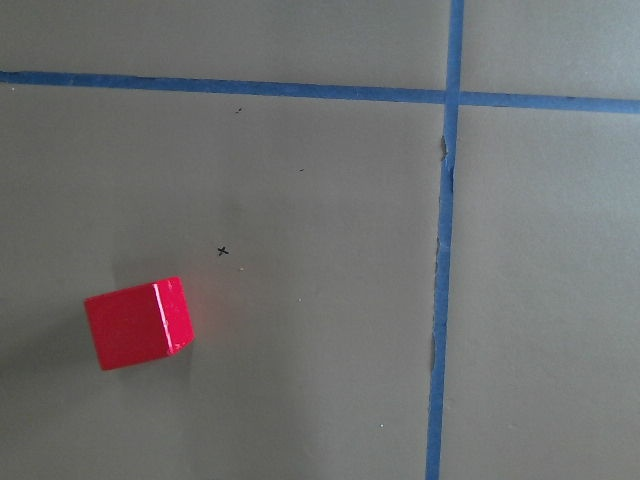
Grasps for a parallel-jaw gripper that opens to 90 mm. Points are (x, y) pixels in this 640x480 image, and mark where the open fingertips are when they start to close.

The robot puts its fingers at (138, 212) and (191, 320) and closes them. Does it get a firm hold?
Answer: No

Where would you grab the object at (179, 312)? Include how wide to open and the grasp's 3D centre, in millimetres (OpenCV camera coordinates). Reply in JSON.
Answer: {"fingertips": [[141, 265], [148, 373]], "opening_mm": 76, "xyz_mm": [-124, 57, 326]}

